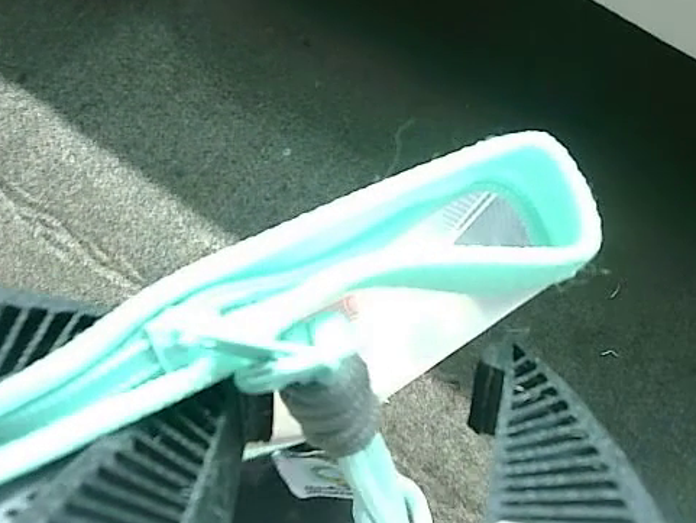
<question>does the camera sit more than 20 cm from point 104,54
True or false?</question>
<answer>True</answer>
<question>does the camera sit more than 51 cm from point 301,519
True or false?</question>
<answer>False</answer>
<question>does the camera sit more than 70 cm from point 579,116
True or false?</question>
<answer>False</answer>
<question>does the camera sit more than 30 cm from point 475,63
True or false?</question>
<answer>True</answer>
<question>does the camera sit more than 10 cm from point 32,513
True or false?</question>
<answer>False</answer>
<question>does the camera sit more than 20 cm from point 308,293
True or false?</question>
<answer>False</answer>
